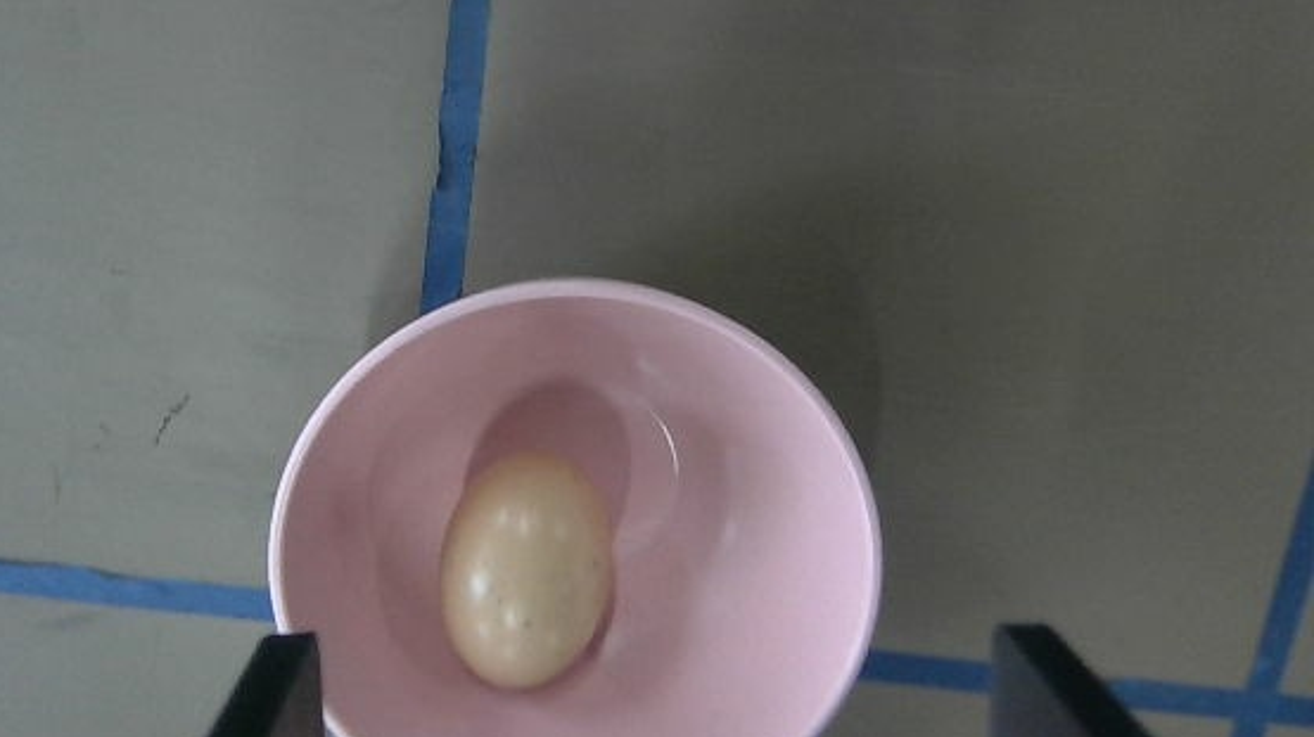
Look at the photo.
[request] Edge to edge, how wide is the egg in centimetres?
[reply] about 4.4 centimetres
